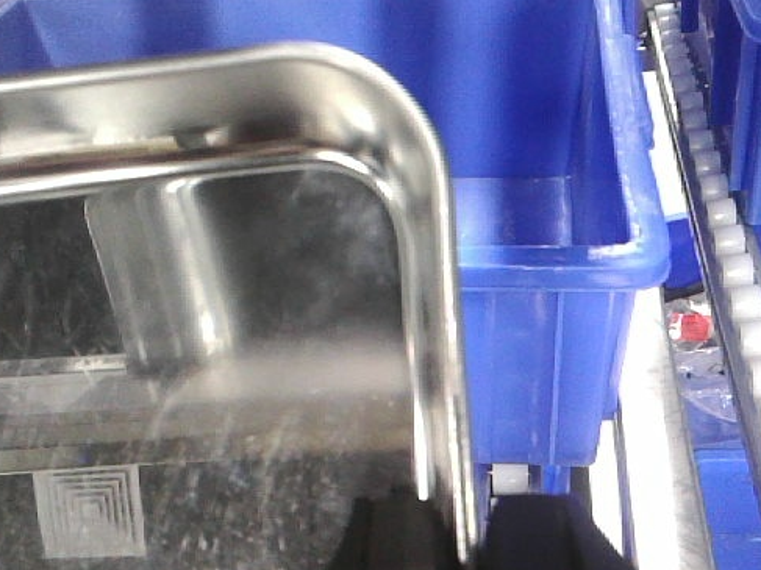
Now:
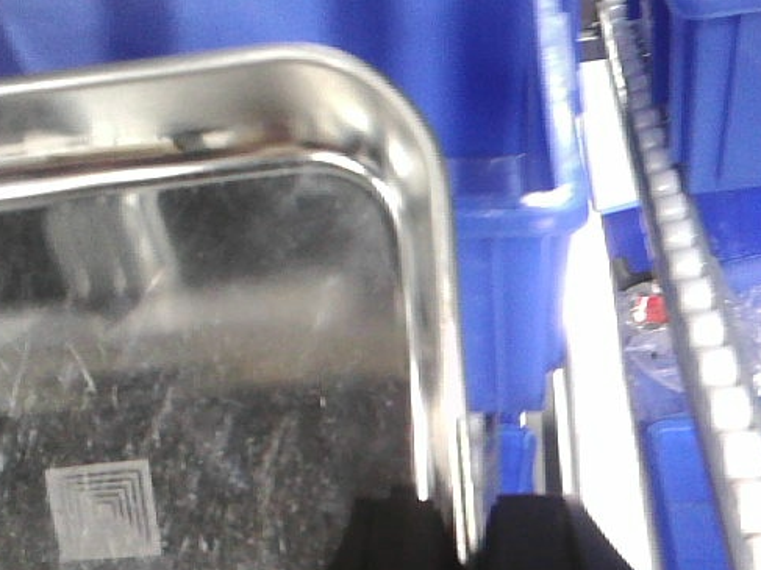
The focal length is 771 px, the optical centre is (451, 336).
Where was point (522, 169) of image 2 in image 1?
[571, 194]
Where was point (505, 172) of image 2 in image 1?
[551, 195]
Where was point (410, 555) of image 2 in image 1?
on the gripper
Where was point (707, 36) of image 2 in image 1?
out of view
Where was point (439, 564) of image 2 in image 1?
on the gripper
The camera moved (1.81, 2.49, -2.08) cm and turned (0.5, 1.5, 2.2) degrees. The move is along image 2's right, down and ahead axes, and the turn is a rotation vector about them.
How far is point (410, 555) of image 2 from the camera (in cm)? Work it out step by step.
Match in image 1: it moves with the camera, so can't triangulate
Depth by eye ≈ 10.2 cm
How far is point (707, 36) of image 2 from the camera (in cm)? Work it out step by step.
Match in image 1: out of view, so can't triangulate
Depth by eye ≈ 53.9 cm
